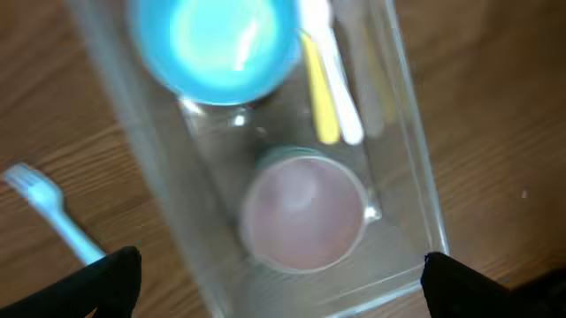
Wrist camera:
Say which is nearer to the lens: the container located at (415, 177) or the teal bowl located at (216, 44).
The teal bowl is closest.
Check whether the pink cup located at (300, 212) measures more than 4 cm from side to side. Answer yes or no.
yes
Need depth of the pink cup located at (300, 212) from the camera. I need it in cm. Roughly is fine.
The depth is 18 cm.
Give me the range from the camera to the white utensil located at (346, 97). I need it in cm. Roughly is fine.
I'd say 28 cm.
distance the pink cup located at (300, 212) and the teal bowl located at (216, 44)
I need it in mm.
The distance is about 169 mm.
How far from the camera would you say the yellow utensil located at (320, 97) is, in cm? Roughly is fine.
Estimated at 28 cm.
